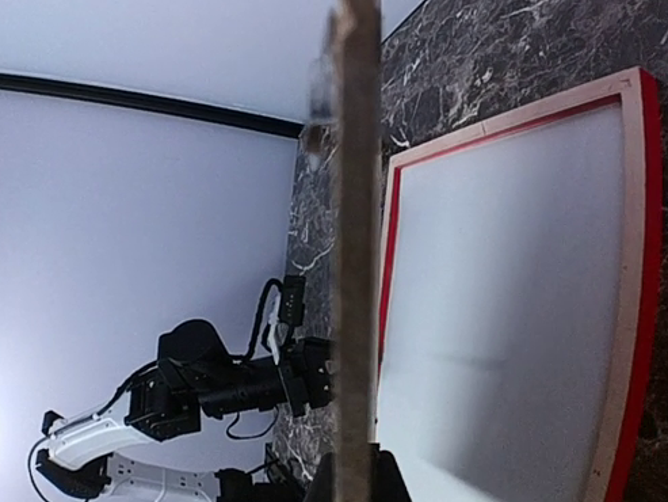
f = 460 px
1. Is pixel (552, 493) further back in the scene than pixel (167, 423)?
no
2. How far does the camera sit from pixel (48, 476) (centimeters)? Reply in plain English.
In this image, the depth of pixel (48, 476) is roughly 50.4 centimetres.
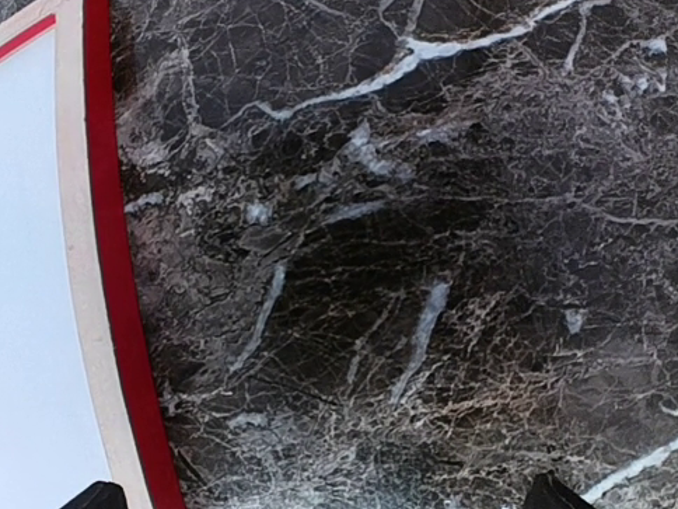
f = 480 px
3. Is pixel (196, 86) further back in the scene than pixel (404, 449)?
yes
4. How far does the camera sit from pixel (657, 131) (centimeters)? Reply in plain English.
In this image, the depth of pixel (657, 131) is roughly 13.8 centimetres.
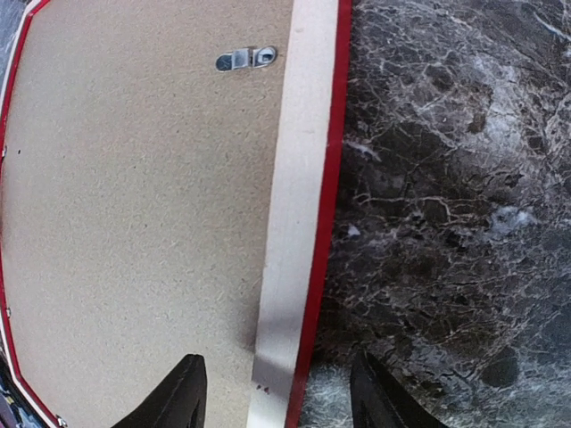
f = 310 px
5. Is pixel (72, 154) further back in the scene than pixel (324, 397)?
yes
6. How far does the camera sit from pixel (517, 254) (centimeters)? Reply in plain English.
In this image, the depth of pixel (517, 254) is roughly 8.0 centimetres.
